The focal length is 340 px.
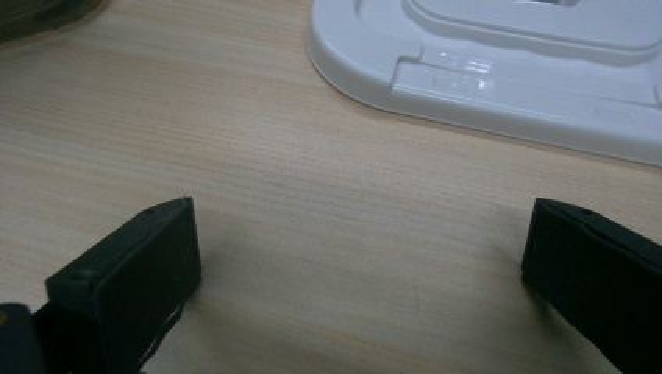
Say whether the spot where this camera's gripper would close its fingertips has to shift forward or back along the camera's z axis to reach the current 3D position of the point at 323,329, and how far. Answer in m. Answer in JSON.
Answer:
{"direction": "back", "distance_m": 0.023}

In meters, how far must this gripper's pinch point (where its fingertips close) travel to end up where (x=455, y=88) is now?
0.052

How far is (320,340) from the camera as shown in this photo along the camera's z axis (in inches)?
3.47

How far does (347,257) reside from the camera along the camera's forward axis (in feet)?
0.322

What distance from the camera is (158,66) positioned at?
134 mm

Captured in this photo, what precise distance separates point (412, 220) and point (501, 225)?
27mm

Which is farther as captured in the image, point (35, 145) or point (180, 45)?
point (180, 45)

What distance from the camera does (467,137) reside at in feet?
0.386

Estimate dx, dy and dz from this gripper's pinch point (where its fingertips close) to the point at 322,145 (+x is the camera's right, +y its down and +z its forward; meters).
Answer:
(-0.012, -0.021, 0.004)

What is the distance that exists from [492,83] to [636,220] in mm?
61

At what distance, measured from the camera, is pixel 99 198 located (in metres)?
0.107

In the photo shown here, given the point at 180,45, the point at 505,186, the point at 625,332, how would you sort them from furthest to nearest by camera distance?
1. the point at 180,45
2. the point at 505,186
3. the point at 625,332

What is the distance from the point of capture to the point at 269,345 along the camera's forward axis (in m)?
0.088

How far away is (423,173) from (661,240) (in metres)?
0.072

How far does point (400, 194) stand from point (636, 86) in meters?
0.096

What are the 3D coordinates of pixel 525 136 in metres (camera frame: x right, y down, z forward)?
(0.067, -0.017, 0.116)

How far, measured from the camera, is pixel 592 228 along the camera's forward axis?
0.065 metres

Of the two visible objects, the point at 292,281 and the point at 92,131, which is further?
the point at 92,131

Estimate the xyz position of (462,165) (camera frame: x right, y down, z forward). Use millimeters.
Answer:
(44, -7, 112)

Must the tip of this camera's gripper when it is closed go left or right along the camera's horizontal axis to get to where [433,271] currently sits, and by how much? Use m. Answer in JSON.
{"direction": "right", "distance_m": 0.020}

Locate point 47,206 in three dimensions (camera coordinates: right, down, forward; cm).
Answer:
(-8.9, 0.6, 10.6)

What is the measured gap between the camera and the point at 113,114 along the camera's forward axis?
0.123m

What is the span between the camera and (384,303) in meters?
0.093

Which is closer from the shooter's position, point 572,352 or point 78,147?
point 572,352

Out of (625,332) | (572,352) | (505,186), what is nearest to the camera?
(625,332)

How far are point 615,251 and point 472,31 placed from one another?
3.84 inches
